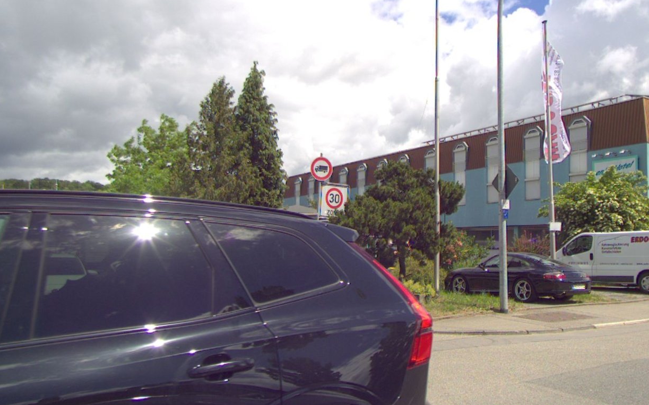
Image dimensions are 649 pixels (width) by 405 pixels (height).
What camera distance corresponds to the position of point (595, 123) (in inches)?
1453

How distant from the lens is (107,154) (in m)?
43.3

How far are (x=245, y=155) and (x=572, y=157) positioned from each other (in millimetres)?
23520

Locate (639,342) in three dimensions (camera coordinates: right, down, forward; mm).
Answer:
(4933, 2112, 8160)

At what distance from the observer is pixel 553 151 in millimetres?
16986

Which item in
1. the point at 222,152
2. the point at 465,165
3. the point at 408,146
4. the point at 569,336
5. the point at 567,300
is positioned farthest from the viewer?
the point at 408,146

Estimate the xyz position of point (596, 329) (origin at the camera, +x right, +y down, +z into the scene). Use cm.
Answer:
(498, 224, 955)

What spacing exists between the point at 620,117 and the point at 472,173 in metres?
12.6

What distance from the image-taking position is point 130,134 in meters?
40.3

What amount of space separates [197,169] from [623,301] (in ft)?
76.0

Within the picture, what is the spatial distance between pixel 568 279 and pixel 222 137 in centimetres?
2191

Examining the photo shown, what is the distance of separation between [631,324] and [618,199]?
1708 centimetres

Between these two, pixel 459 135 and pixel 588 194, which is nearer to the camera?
pixel 588 194

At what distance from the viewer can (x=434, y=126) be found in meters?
13.8

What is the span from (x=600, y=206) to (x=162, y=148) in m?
30.3

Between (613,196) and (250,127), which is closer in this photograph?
(613,196)

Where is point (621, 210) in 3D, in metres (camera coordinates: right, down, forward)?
(13.85, 0.37, 24.60)

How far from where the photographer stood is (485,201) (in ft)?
146

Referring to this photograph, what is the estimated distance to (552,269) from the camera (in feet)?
44.2

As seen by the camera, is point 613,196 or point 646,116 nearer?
point 613,196

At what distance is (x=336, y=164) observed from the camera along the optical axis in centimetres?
6493

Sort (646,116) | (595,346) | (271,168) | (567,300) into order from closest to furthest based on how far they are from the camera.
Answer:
(595,346) < (567,300) < (271,168) < (646,116)

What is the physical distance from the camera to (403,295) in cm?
250
